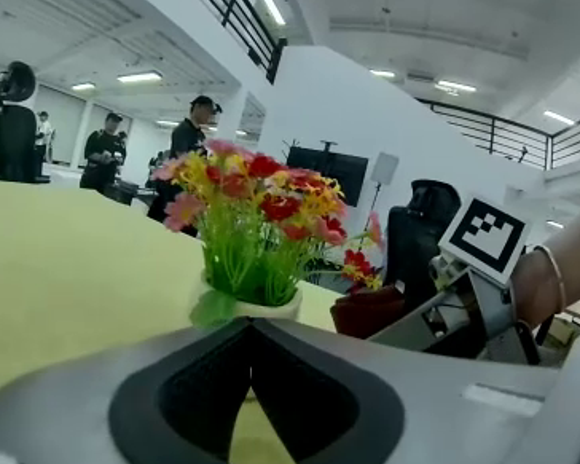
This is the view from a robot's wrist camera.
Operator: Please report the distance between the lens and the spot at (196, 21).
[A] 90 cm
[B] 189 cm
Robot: B
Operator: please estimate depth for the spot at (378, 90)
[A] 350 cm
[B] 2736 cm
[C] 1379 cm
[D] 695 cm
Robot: A
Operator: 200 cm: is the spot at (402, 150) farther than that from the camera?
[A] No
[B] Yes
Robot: B
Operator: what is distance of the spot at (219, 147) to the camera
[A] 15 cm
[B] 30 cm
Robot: A
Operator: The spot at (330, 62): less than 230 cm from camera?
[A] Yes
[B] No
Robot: B
